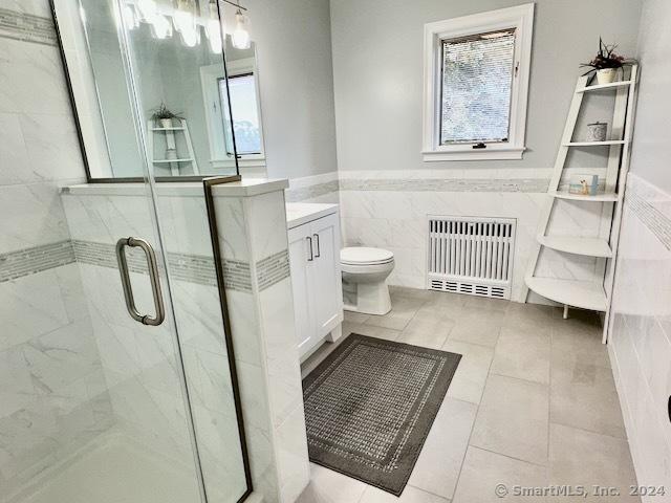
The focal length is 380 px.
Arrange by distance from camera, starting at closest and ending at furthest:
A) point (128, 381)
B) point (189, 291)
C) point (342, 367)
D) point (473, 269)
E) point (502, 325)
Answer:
point (189, 291), point (128, 381), point (342, 367), point (502, 325), point (473, 269)

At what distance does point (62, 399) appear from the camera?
1602 mm

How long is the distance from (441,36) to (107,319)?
279cm

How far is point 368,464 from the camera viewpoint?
1.53 metres

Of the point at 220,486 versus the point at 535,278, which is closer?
the point at 220,486

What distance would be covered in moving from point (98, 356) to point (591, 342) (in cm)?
270

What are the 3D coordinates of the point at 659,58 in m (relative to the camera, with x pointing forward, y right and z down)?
(1.66, 1.41, -0.84)

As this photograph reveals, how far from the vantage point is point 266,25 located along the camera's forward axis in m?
2.44

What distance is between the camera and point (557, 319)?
8.67ft

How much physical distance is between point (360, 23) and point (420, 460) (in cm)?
298

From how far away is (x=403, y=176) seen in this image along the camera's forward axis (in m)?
3.13

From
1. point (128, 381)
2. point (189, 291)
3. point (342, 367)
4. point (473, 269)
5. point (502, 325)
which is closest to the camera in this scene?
point (189, 291)

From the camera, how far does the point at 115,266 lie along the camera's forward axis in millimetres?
1536

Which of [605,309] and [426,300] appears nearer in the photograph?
[605,309]

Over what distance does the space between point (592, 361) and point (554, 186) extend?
113cm

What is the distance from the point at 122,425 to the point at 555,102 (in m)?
3.10

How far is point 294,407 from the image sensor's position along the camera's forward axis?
137 cm

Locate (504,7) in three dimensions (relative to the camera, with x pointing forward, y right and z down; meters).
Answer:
(2.52, 1.11, -1.60)

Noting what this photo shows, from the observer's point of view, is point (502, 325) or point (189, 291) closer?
point (189, 291)

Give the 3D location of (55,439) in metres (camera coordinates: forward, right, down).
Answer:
(1.58, -1.16, 0.78)

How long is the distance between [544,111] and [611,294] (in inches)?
49.5

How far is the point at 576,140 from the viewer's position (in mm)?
2520

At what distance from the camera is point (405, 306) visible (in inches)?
117
